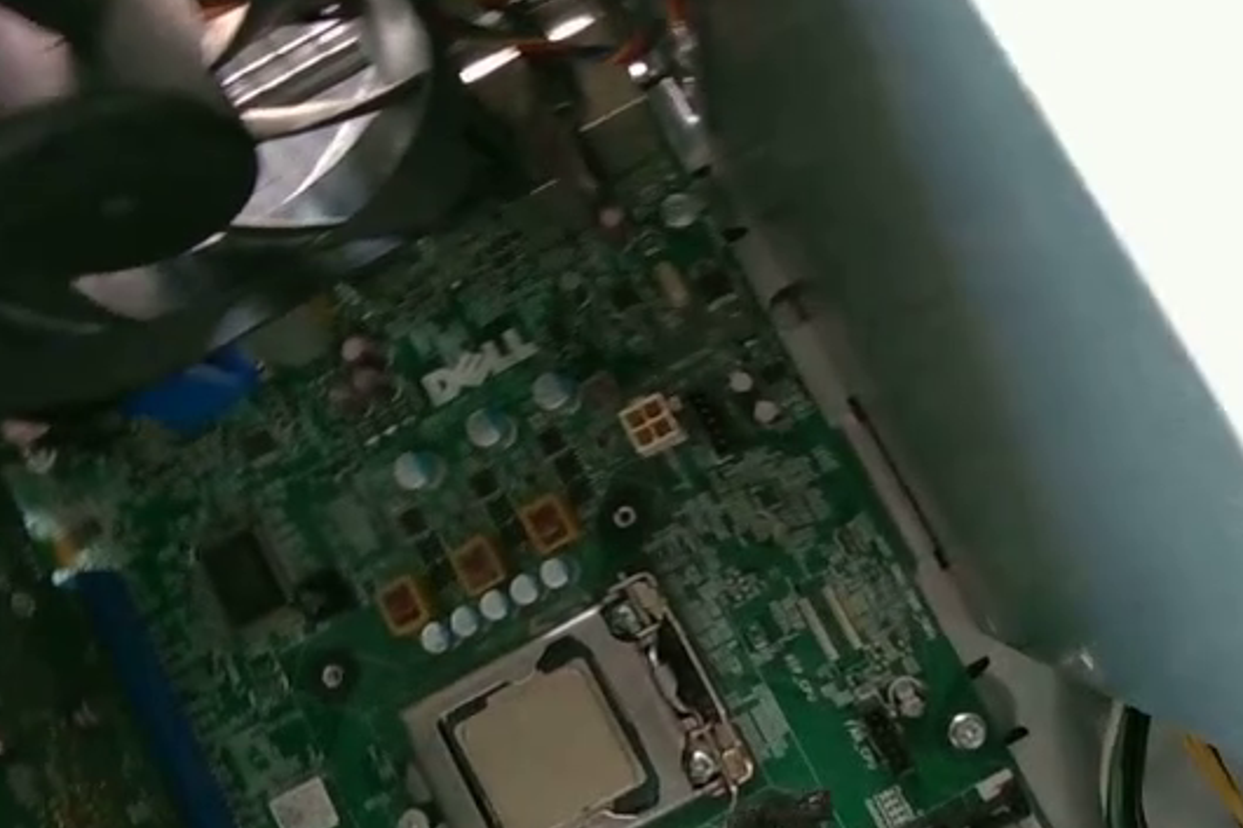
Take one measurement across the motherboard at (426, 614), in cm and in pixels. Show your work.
Real size ≈ 17.3 cm
Edges: (39, 733), (869, 479)
Apparent size = √((869 - 39)² + (733 - 479)²) = 868 px
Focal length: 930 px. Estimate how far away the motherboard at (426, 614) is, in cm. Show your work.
Depth = focal length · real size / apparent size = 930 · 17.3 / 868 = 18.5 cm
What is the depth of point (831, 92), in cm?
11.3
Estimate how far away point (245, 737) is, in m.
0.208
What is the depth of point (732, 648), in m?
0.205
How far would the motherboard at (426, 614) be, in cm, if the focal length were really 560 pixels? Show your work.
Depth = focal length · real size / apparent size = 560 · 17.3 / 868 = 11.2 cm
